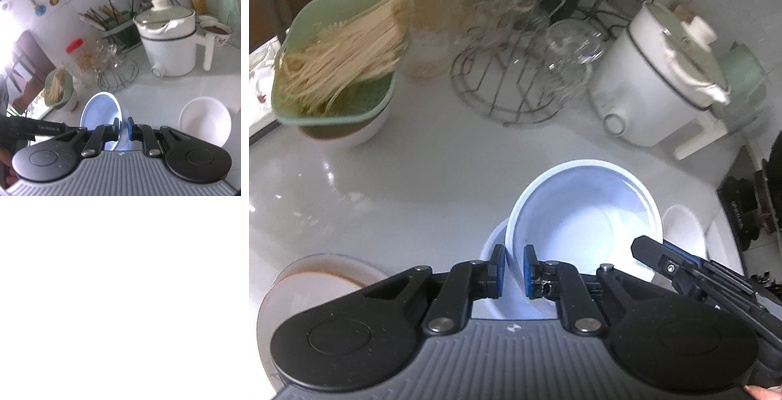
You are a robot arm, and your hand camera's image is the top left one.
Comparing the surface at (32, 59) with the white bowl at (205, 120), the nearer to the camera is the white bowl at (205, 120).
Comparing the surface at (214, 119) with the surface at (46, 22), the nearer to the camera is the surface at (214, 119).
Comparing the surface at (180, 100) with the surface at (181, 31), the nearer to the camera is the surface at (181, 31).
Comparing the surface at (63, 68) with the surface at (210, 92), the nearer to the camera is the surface at (210, 92).
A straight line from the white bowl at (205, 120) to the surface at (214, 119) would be 27 mm long.
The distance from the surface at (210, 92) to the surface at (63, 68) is 453 mm.
